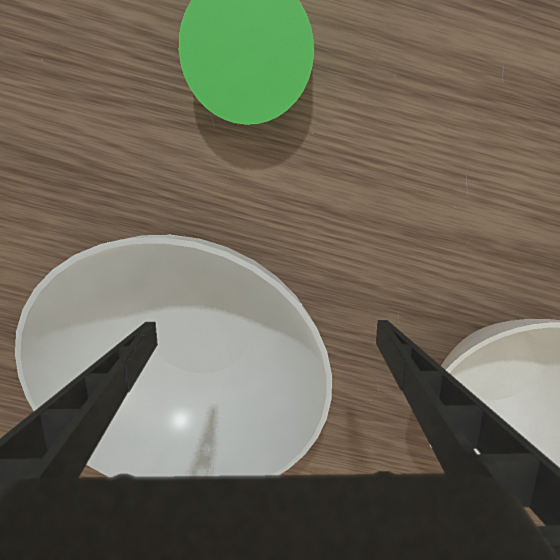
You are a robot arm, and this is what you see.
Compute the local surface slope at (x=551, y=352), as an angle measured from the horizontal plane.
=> 52 degrees
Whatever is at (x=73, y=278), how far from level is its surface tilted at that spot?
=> 67 degrees
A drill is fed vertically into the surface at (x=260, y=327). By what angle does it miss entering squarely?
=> 14 degrees
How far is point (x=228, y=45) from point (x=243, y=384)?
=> 0.212 m
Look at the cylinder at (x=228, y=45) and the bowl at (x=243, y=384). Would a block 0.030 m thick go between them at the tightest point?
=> yes
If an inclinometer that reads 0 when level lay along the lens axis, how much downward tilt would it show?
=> 65 degrees
